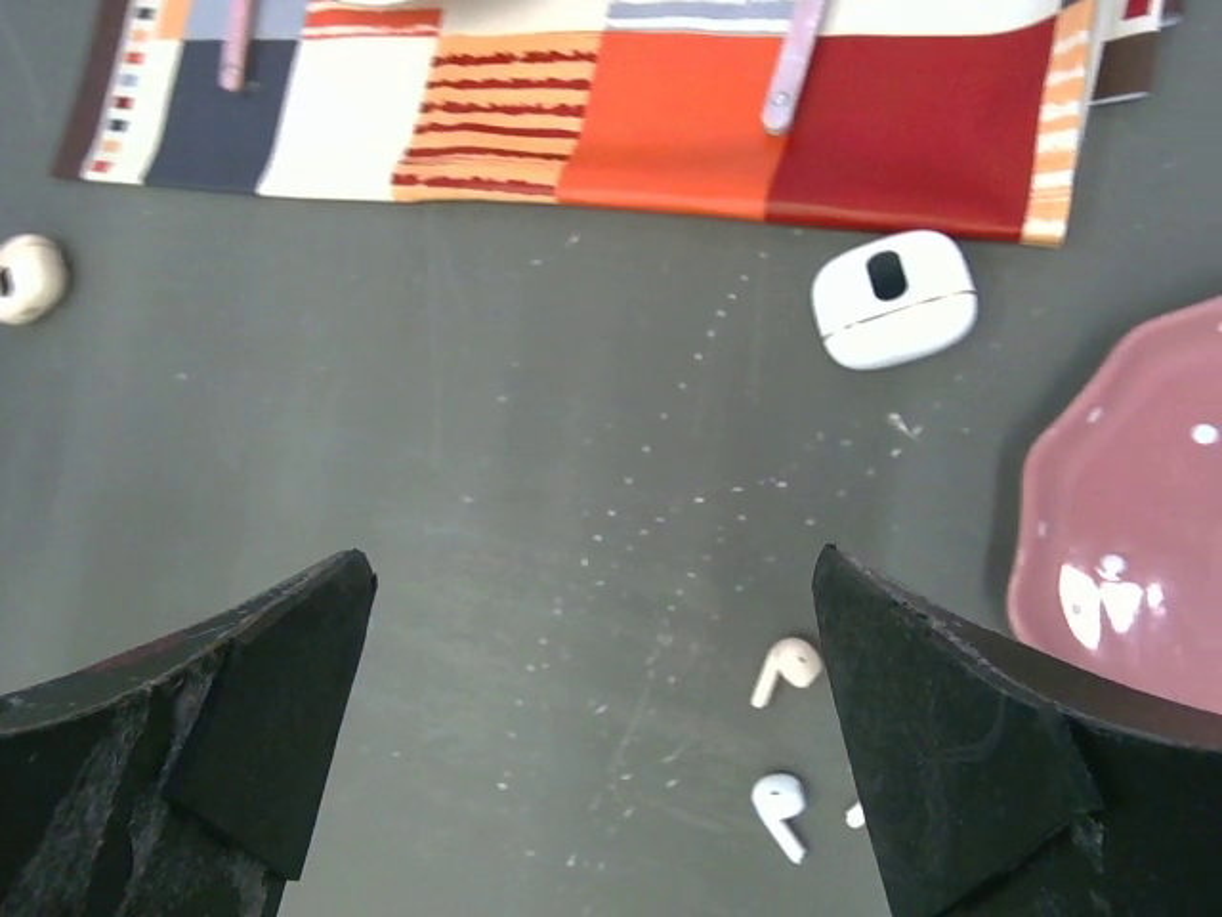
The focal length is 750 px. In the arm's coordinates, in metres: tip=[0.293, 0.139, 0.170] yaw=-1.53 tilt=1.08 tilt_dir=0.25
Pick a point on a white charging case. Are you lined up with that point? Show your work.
White charging case: pixel (892, 300)
Where the gripper would land, going straight down: (738, 579)
Gap right in the image ≈ 0.062 m
Gap up in the image ≈ 0.096 m
Image right, in the arm's axes = (cos(yaw), sin(yaw)) = (cos(-1.53), sin(-1.53)) = (0.041, -0.999)
Image up, in the arm's axes = (-sin(yaw), cos(yaw)) = (0.999, 0.041)
Move = gap right × image right + gap up × image up = 0.062 × (0.041, -0.999) + 0.096 × (0.999, 0.041) = (0.098, -0.058) m
Goal = tip + move = (0.293, 0.139) + (0.098, -0.058) = (0.391, 0.081) m
Length of the move = √(0.098² + (-0.058)²) = 0.114 m
Lined up (within 0.02 m)? 0.114 ≥ 0.02, so no
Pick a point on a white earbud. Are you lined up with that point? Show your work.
White earbud: pixel (778, 797)
Where the gripper would land, going straight down: (738, 579)
Gap right in the image ≈ 0.013 m
Gap up in the image ≈ -0.080 m
Image right, in the arm's axes = (cos(yaw), sin(yaw)) = (cos(-1.53), sin(-1.53)) = (0.041, -0.999)
Image up, in the arm's axes = (-sin(yaw), cos(yaw)) = (0.999, 0.041)
Move = gap right × image right + gap up × image up = 0.013 × (0.041, -0.999) + (-0.080) × (0.999, 0.041) = (-0.079, -0.016) m
Goal = tip + move = (0.293, 0.139) + (-0.079, -0.016) = (0.214, 0.123) m
Length of the move = √((-0.079)² + (-0.016)²) = 0.081 m
Lined up (within 0.02 m)? 0.081 ≥ 0.02, so no
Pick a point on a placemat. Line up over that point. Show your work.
Placemat: pixel (944, 106)
Where the gripper would land, going straight down: (738, 579)
Gap right in the image ≈ 0.085 m
Gap up in the image ≈ 0.175 m
Image right, in the arm's axes = (cos(yaw), sin(yaw)) = (cos(-1.53), sin(-1.53)) = (0.041, -0.999)
Image up, in the arm's axes = (-sin(yaw), cos(yaw)) = (0.999, 0.041)
Move = gap right × image right + gap up × image up = 0.085 × (0.041, -0.999) + 0.175 × (0.999, 0.041) = (0.178, -0.078) m
Goal = tip + move = (0.293, 0.139) + (0.178, -0.078) = (0.471, 0.061) m
Length of the move = √(0.178² + (-0.078)²) = 0.194 m
Lined up before the move (within 0.02 m)? 0.194 ≥ 0.02, so no
